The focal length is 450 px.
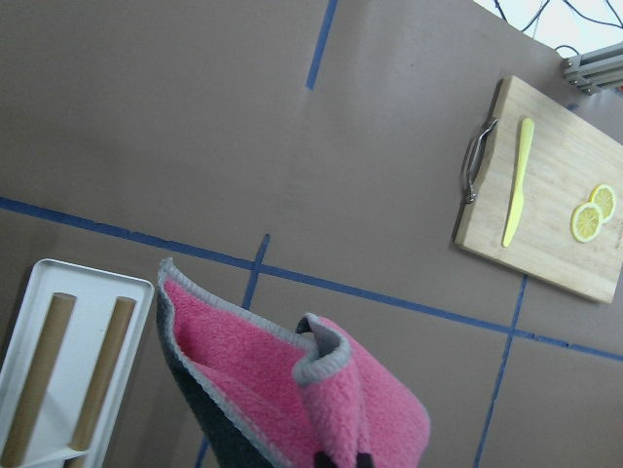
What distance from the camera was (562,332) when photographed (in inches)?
27.51

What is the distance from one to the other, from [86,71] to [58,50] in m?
0.027

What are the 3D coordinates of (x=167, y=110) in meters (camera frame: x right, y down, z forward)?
(-0.142, -0.124, 0.447)

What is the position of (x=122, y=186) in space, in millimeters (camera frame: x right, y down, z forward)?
(-182, -48, 435)

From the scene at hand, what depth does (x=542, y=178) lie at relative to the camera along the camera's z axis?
2.086 feet

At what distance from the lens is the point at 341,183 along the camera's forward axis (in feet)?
1.735

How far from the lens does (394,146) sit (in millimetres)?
554

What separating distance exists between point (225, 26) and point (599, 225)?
606mm

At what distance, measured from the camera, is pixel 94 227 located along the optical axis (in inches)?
16.85

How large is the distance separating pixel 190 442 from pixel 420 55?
51.9 cm

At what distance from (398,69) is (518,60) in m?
0.199

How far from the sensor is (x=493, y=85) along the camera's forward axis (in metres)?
0.609

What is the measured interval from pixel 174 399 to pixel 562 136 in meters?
0.614

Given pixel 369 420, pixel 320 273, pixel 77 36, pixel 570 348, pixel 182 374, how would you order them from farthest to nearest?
1. pixel 570 348
2. pixel 320 273
3. pixel 77 36
4. pixel 182 374
5. pixel 369 420

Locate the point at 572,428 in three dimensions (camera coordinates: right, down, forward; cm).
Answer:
(41.9, 30.8, 72.4)

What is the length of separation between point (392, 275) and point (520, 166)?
0.776 ft

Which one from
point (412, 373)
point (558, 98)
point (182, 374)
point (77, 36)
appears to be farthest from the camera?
point (558, 98)

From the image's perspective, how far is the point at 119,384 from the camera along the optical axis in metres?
0.445

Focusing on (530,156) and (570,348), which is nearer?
(530,156)

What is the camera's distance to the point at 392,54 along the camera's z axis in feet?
1.784

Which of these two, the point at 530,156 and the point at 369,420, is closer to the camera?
the point at 369,420

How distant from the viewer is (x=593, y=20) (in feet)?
2.236

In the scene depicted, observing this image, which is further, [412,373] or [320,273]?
[412,373]
